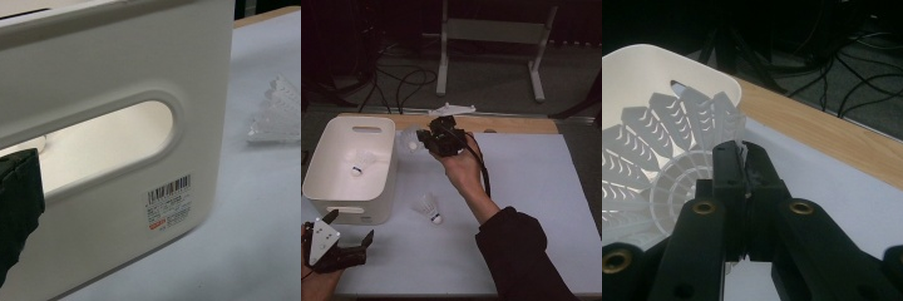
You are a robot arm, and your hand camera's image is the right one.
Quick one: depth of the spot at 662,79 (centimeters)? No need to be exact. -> Maybe 32 cm.
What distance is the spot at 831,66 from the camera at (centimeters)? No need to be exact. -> Roughly 166 cm from the viewpoint.
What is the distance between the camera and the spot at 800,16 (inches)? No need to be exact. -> It's about 55 in away.
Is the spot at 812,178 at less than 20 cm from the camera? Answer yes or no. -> No
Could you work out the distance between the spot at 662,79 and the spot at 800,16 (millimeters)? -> Estimated: 1257 mm.
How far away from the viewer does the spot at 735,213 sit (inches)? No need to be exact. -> 3 in.
